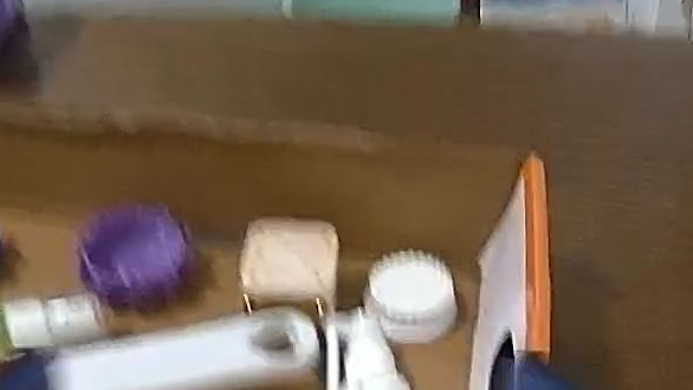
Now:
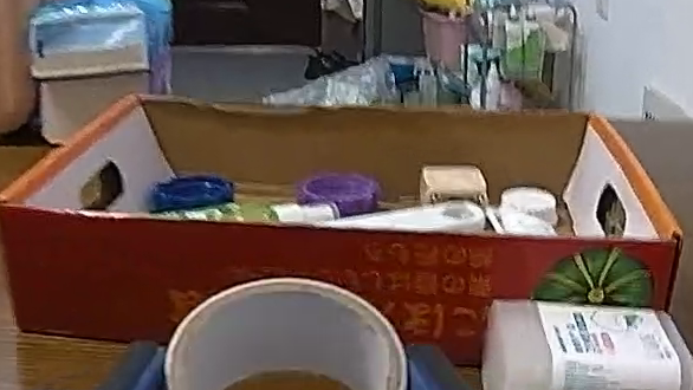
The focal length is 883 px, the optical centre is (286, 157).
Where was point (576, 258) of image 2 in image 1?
out of view
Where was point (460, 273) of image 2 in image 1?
out of view
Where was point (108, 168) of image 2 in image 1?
out of view
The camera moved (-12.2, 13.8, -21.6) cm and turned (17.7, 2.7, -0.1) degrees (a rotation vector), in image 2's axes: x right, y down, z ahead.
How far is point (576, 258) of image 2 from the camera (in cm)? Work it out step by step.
Match in image 1: out of view, so can't triangulate
Depth ≈ 37.2 cm
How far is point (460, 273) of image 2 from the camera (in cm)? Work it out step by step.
Match in image 1: out of view, so can't triangulate
Depth ≈ 38.2 cm
